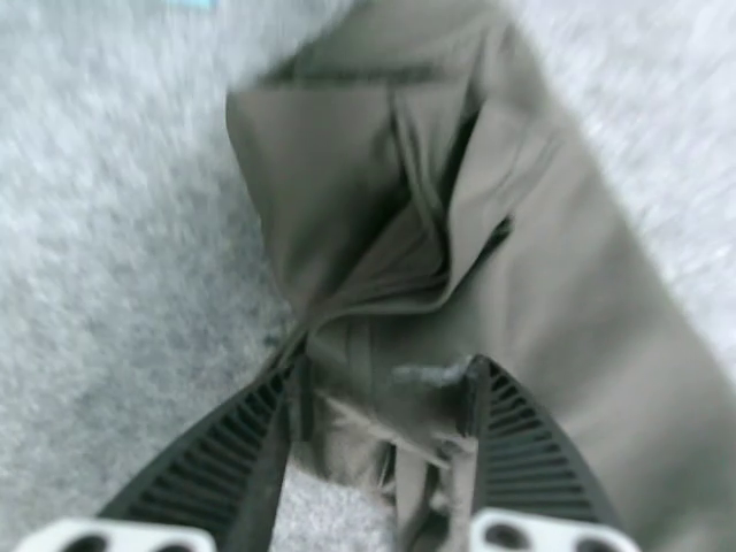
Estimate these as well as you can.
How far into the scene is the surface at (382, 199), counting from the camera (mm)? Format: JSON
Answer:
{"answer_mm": 164}
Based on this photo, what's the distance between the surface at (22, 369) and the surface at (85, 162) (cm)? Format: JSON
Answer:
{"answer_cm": 6.5}
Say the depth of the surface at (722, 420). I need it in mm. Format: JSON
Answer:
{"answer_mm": 170}
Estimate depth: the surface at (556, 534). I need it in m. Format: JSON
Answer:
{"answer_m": 0.072}
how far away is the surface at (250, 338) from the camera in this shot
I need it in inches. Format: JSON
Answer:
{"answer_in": 6.6}
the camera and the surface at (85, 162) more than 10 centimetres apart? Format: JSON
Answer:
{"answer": true}
